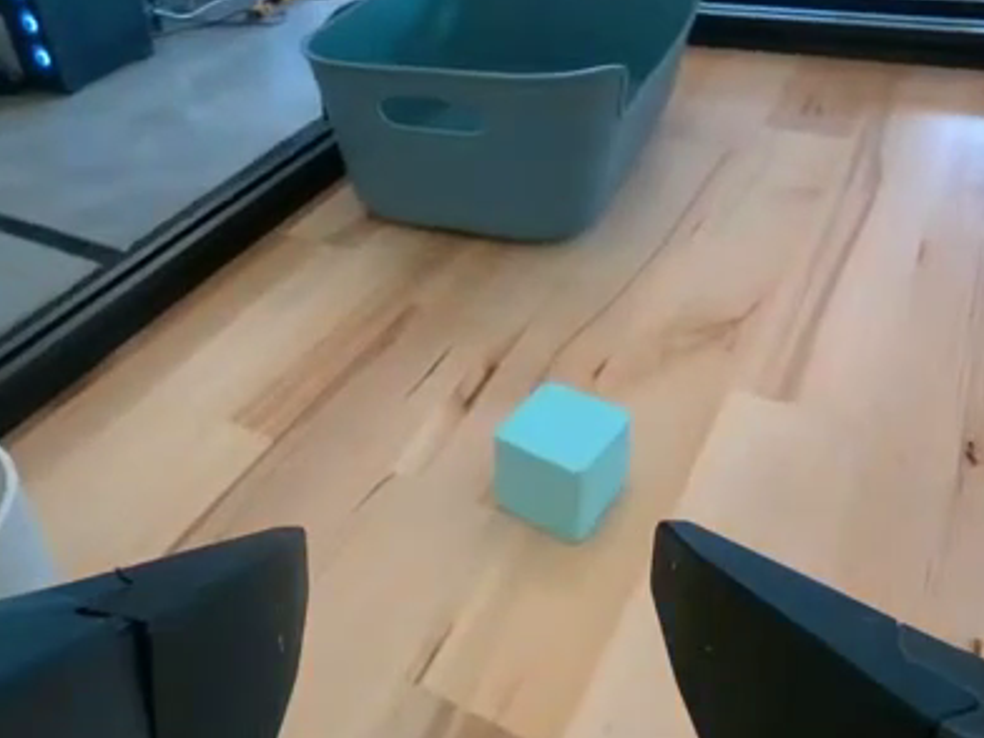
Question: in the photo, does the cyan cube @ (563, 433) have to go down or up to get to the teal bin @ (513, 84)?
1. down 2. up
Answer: 2. up

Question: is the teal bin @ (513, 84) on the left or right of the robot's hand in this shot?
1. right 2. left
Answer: 1. right

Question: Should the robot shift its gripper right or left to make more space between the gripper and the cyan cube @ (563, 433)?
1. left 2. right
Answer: 1. left

